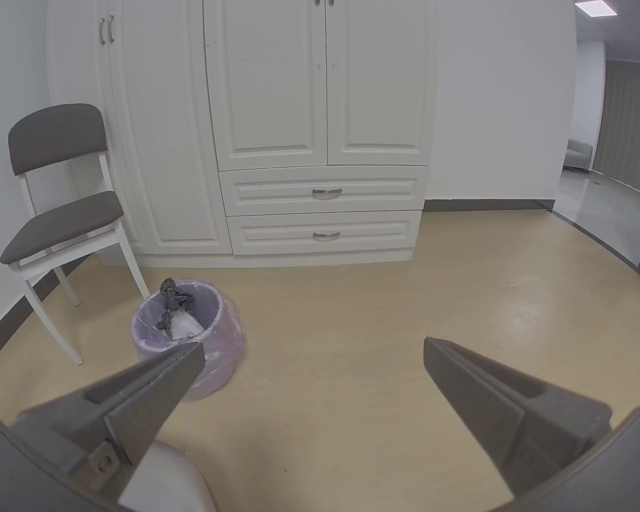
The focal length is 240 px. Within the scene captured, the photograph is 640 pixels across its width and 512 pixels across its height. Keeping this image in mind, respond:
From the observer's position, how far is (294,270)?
1.048 meters

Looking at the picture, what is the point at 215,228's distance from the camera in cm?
92.2

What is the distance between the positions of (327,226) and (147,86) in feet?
2.831

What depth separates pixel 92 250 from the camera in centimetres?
50.4

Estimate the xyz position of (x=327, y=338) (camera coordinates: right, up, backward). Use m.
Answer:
(0.024, -0.263, -0.753)

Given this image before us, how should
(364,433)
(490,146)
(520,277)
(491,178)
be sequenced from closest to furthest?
1. (364,433)
2. (520,277)
3. (490,146)
4. (491,178)

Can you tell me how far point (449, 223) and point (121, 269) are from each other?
1892 millimetres

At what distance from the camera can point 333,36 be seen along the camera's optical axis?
56.6 cm

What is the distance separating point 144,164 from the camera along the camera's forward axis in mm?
744

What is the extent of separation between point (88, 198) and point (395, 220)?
1.204 m

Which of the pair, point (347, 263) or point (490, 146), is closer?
point (347, 263)

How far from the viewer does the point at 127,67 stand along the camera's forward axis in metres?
0.532

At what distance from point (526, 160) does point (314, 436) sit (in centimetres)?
207.5

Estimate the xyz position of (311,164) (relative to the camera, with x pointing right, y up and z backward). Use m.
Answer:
(-0.027, 0.320, -0.803)

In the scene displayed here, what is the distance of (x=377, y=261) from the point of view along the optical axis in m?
1.070

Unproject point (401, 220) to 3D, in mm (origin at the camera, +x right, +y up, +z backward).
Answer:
(335, 143, -950)

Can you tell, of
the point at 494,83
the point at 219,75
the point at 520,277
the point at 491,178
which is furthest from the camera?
the point at 491,178

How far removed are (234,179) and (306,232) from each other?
351 mm

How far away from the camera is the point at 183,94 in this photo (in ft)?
2.045

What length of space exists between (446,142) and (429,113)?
0.709 m

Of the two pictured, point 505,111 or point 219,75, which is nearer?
point 219,75

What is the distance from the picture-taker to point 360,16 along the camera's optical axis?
52.9 centimetres

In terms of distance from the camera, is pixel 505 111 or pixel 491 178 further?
pixel 491 178
